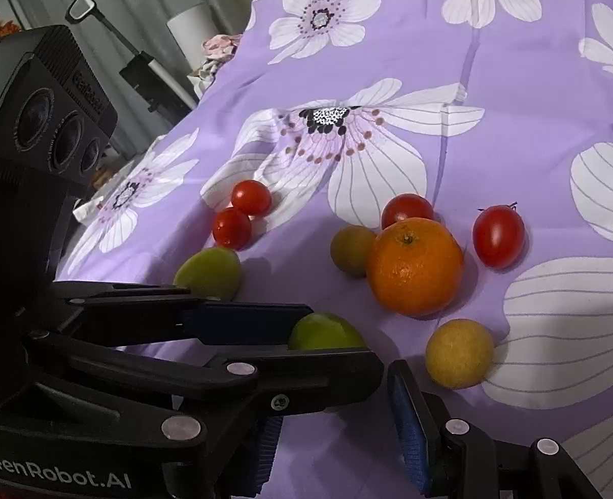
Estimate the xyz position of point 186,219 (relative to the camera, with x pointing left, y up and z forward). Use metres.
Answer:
(0.084, 0.022, 0.208)

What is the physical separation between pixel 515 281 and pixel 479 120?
0.369 ft

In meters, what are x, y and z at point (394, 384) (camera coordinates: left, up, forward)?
(-0.030, -0.045, 0.096)

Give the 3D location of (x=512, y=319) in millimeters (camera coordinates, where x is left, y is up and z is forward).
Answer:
(-88, -28, 111)

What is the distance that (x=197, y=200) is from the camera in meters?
0.22

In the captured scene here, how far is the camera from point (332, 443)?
10.6 centimetres

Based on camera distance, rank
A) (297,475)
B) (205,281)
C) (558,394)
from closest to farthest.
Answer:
(558,394) → (297,475) → (205,281)

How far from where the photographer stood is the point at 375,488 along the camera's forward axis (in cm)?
8.7

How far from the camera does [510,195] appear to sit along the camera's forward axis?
148mm

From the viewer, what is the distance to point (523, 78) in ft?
0.77

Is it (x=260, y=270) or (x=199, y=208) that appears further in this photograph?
(x=199, y=208)

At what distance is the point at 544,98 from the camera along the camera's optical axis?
200 mm

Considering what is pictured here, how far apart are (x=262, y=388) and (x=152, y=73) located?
4.813 ft

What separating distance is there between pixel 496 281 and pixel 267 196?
0.16 m

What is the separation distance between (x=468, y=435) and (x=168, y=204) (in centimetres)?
31.9

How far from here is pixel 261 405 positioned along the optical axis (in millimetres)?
63

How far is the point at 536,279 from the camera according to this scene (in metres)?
0.12

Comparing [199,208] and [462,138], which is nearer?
[462,138]

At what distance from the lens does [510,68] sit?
25.8 centimetres

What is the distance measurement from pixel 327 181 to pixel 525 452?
0.659 feet

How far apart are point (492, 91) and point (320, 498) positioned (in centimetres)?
33.3

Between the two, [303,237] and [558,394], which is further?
[303,237]

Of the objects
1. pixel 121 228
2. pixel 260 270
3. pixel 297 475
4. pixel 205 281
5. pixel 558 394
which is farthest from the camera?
pixel 121 228
